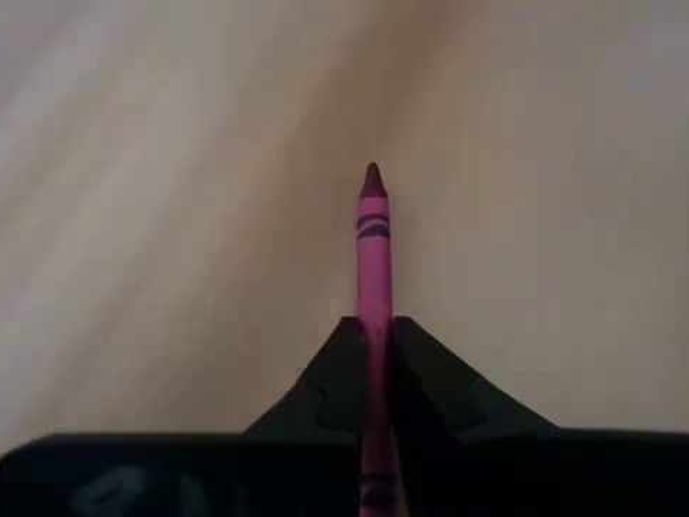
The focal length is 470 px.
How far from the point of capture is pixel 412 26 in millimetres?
152

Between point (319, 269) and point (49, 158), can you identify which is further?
point (49, 158)

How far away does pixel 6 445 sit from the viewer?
0.11 metres

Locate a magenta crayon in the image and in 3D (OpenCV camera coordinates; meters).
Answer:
(372, 252), at (0.006, -0.001, 0.108)

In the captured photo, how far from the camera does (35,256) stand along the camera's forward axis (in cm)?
12.8

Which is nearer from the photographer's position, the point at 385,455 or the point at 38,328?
the point at 385,455

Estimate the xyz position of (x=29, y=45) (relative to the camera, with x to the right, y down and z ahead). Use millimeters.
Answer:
(-115, -78, 166)

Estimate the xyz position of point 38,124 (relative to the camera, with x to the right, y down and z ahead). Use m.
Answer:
(-0.100, -0.044, 0.149)

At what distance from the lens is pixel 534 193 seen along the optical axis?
122 millimetres

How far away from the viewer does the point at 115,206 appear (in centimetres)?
13.3

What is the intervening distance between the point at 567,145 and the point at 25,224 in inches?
6.11

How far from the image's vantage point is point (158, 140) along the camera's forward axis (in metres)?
0.14

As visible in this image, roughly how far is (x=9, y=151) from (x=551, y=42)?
17.4 centimetres

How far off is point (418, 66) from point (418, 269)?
0.07 metres

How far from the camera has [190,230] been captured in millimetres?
127

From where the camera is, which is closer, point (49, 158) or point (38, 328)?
point (38, 328)

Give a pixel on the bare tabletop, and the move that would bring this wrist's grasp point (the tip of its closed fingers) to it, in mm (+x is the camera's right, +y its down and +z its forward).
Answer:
[86,216], offset (-82, -32, 22)

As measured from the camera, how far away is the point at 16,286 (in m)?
0.12

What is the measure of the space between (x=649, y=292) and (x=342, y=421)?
0.284 ft
